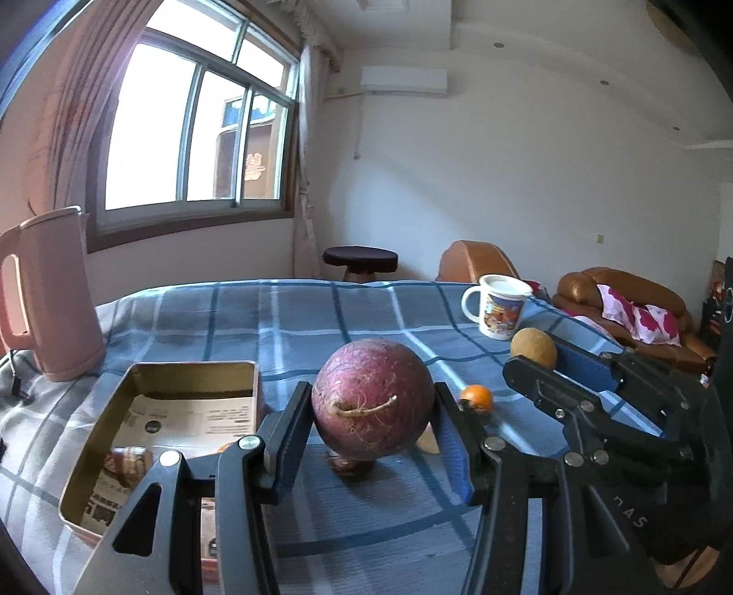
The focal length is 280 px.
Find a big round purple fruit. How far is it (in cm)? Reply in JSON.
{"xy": [372, 398], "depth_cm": 8.9}
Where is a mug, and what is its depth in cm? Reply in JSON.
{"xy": [497, 305], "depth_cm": 44.5}
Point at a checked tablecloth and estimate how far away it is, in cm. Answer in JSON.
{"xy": [298, 321], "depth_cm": 43.1}
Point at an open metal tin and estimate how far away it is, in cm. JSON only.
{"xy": [193, 371], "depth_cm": 24.1}
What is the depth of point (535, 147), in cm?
193.0
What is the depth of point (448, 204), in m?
2.345
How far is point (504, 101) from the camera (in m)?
1.833
